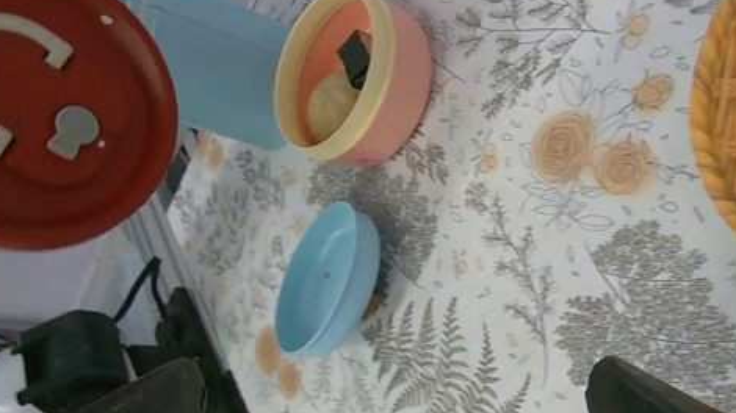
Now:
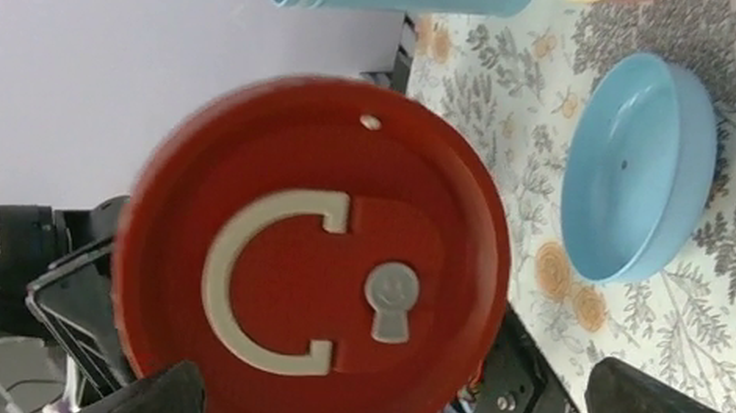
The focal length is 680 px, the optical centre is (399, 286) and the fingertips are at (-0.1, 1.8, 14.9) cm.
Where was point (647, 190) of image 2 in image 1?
[334, 292]
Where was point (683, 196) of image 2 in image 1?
[352, 297]
